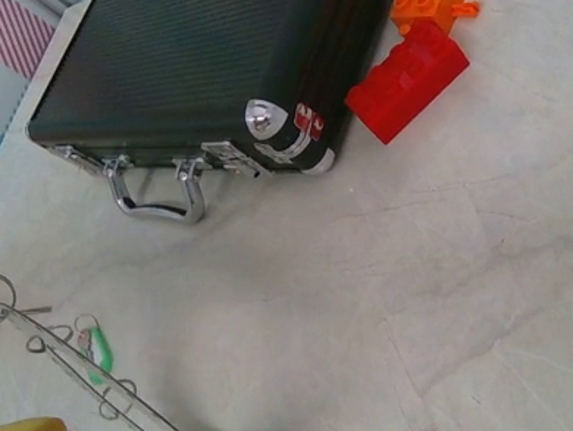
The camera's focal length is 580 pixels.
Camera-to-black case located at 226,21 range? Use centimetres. Around 34.9 centimeters.
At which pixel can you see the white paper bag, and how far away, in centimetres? I'd need a view that shows the white paper bag, and this one doesn't.
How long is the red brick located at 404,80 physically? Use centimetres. Maybe 6.4 centimeters.
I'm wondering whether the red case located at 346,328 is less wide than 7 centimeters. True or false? I can't answer that: there isn't a red case in the photo.
